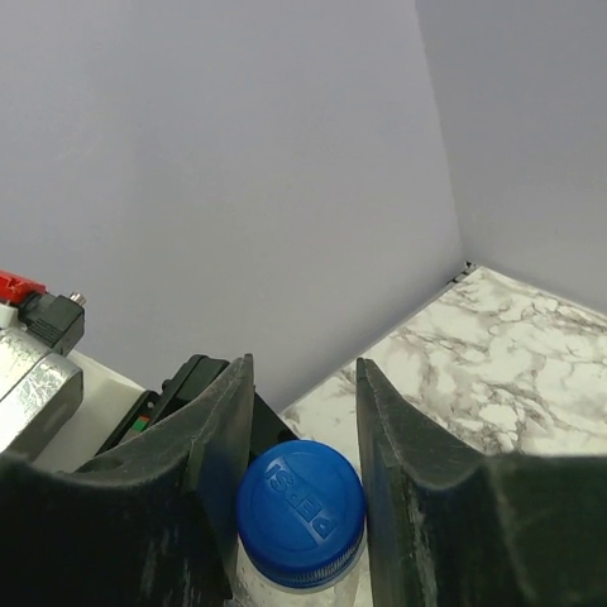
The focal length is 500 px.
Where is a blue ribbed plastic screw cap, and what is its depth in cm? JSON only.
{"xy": [301, 496], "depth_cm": 10.6}
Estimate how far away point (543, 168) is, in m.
0.747
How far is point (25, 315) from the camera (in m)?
0.143
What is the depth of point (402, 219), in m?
0.894
